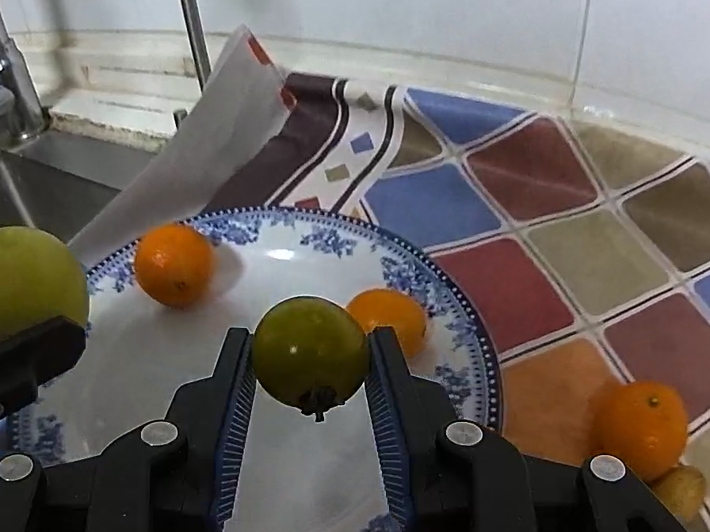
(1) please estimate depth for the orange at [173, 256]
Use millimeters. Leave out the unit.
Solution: 226
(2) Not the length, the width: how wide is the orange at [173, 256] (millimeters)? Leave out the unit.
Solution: 40
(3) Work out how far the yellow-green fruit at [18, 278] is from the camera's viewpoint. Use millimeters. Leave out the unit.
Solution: 128
